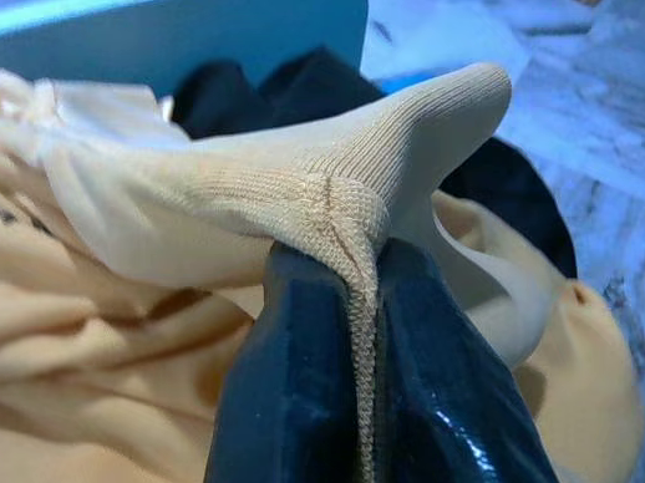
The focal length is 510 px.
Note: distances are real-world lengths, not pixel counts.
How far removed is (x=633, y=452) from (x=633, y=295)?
810mm

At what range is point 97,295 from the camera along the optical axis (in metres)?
0.163

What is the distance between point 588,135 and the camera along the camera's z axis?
3.550ft

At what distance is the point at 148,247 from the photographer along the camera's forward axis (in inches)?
5.03

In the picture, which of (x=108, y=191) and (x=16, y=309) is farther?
(x=16, y=309)

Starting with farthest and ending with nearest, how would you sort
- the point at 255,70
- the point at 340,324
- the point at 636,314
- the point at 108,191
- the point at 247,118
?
the point at 636,314 → the point at 255,70 → the point at 247,118 → the point at 108,191 → the point at 340,324

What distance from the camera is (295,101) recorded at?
0.259 m

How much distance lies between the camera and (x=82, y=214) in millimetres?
141

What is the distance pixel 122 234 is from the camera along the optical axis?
0.132 m

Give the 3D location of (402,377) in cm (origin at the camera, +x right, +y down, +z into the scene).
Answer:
(1.0, 1.6, 6.1)

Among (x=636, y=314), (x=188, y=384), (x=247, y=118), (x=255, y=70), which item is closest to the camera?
(x=188, y=384)

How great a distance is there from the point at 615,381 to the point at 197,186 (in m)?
0.181

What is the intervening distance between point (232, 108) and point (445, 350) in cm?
24.9

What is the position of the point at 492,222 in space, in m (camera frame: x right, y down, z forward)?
(0.079, -0.009, 0.235)

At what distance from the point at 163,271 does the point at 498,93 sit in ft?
0.314

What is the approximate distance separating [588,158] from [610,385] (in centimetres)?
98.5

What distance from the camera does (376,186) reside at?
8.3 cm

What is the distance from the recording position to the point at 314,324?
0.064m

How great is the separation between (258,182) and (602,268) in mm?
969

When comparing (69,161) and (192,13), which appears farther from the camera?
(192,13)

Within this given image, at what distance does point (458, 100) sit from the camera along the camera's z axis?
0.111m

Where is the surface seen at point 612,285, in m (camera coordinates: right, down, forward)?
(0.508, 0.077, 0.891)

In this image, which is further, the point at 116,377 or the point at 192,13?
the point at 192,13
